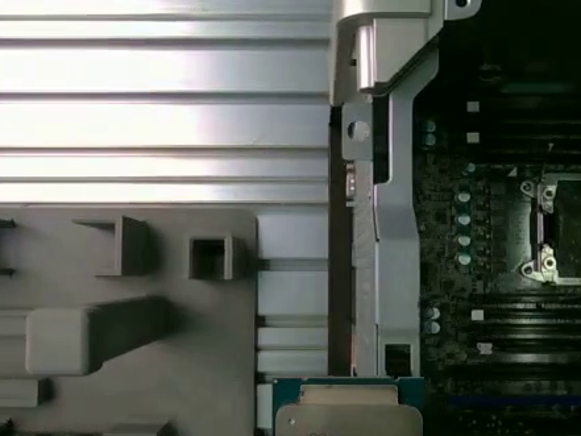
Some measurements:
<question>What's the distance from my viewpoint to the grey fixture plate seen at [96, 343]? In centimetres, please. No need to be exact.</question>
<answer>24 centimeters</answer>
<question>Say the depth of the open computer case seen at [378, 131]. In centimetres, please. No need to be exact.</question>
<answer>22 centimeters</answer>
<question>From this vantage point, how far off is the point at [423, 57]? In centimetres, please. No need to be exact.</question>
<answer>22 centimeters</answer>
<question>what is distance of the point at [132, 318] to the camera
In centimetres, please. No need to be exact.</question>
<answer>30 centimeters</answer>
